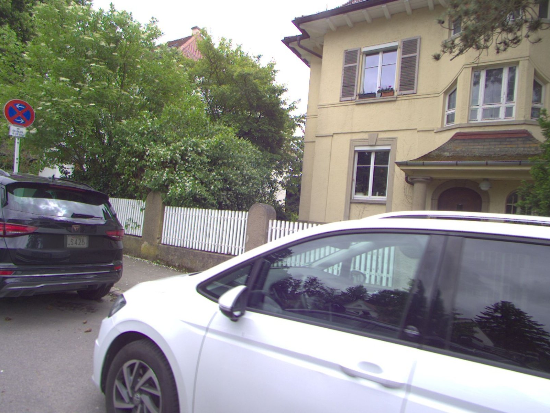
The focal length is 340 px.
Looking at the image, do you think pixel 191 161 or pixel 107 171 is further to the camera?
pixel 107 171

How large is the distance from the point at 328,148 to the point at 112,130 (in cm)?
696

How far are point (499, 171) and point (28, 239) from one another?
9428 mm

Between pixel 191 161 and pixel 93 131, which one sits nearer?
pixel 191 161

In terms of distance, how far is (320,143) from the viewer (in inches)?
487

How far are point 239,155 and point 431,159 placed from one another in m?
5.18

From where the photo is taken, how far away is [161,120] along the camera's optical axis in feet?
26.0

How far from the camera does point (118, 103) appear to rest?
8.65 m

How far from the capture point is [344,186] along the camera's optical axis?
11.8 metres

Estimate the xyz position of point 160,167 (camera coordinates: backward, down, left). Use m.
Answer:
(-7.95, -0.87, 2.63)

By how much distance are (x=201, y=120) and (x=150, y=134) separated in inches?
50.1

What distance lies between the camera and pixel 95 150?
332 inches

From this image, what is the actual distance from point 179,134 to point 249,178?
203cm

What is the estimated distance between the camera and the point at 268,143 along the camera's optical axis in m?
13.9

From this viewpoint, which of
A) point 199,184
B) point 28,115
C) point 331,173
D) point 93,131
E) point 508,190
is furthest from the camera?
point 331,173

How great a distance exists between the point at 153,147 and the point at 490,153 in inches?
329

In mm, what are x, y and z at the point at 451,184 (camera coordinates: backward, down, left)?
(-9552, -609, -5068)

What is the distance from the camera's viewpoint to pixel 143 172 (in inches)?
337

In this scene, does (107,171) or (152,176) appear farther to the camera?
(107,171)

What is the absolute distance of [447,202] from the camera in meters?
9.77

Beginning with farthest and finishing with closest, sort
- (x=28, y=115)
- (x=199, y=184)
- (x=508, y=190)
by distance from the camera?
(x=508, y=190)
(x=28, y=115)
(x=199, y=184)

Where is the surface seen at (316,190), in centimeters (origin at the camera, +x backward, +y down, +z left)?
(-1234, -55, -153)

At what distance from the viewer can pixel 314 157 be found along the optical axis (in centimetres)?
1247
